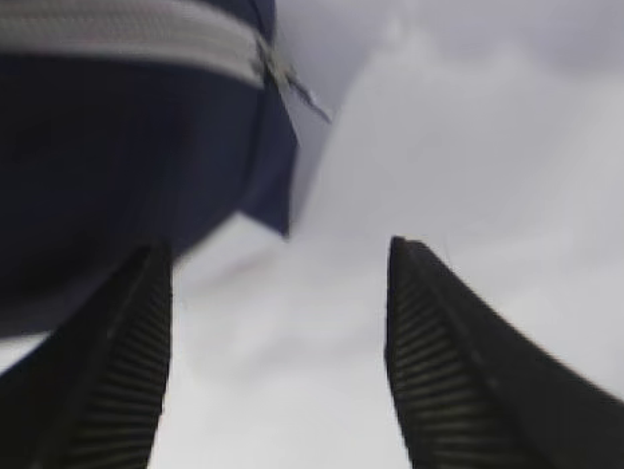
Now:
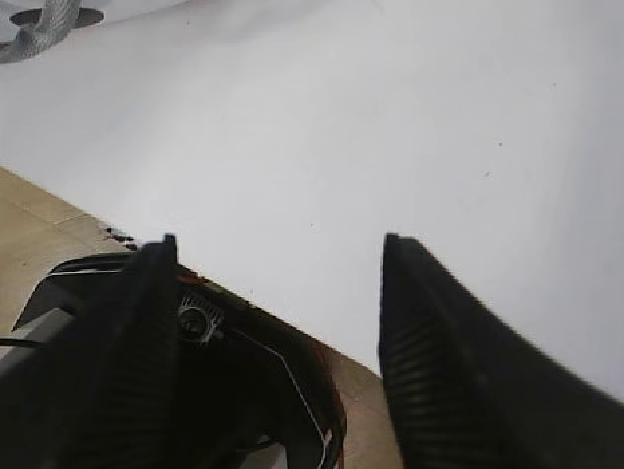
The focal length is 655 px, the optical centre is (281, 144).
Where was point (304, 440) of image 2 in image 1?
out of view
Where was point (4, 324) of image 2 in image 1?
hidden
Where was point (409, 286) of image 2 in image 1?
on the gripper
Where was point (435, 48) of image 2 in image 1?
hidden
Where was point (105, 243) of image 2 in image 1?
hidden
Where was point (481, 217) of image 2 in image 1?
out of view
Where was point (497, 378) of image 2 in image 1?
on the gripper
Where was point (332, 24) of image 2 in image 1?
hidden
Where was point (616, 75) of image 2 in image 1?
out of view
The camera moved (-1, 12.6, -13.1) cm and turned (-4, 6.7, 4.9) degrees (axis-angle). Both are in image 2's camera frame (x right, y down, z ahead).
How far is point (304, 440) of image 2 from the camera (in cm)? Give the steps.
In image 1: out of view, so can't triangulate
Depth ≈ 102.1 cm
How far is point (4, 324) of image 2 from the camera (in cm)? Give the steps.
In image 1: hidden, so can't triangulate
Depth ≈ 125.6 cm
